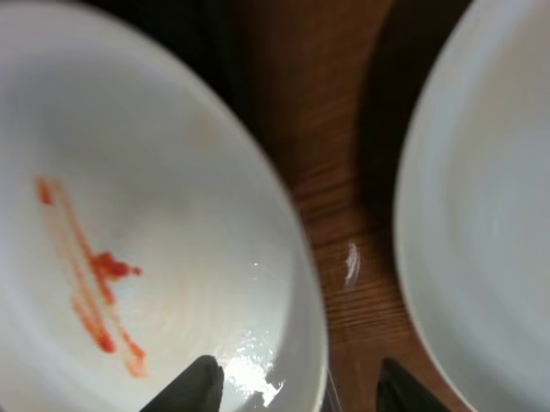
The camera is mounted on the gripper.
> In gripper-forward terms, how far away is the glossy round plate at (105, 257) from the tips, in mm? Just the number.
75
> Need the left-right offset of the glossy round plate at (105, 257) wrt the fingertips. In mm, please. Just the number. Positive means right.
-78
